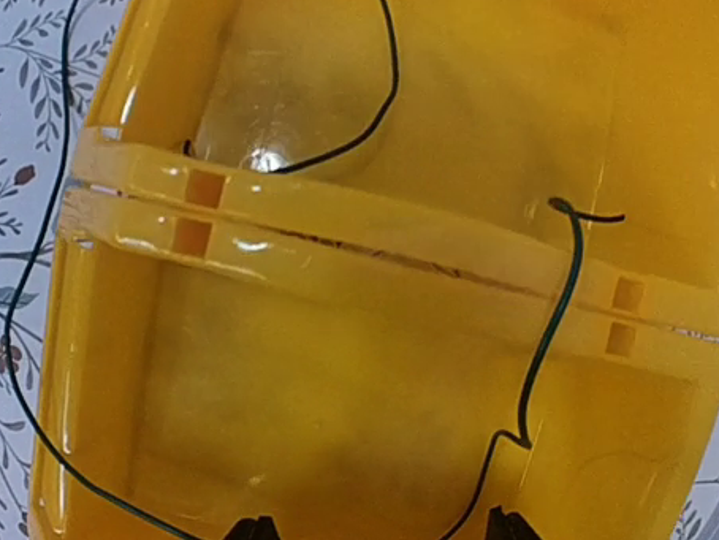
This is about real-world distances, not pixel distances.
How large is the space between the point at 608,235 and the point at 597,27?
80 mm

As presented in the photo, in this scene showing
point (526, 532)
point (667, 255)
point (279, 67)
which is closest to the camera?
point (526, 532)

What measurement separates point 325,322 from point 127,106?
91mm

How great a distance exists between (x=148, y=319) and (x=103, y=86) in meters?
0.076

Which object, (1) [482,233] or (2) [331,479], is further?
(2) [331,479]

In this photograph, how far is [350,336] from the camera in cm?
17.6

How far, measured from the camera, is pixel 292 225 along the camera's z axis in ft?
0.322

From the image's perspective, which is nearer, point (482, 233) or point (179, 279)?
point (482, 233)

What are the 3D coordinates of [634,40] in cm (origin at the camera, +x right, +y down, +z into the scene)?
(9.7, -8.1, 16.2)

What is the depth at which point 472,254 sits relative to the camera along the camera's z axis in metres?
0.100

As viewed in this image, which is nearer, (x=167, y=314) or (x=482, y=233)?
(x=482, y=233)

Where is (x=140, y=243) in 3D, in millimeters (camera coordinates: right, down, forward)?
(-42, -5, 98)

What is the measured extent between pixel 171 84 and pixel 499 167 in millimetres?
109

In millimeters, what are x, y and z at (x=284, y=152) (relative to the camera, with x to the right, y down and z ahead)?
(-25, -38, 173)

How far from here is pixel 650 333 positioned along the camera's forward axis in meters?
0.104

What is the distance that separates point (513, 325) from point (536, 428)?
94 mm

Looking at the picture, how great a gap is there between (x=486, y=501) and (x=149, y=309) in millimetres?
136

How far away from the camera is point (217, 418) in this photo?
176mm

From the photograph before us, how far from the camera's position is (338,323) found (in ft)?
0.575

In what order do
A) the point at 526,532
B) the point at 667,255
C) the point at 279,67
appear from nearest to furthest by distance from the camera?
1. the point at 526,532
2. the point at 667,255
3. the point at 279,67

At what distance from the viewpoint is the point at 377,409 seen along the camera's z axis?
177mm

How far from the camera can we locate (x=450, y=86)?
17.4cm

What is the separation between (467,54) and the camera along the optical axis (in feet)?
0.570
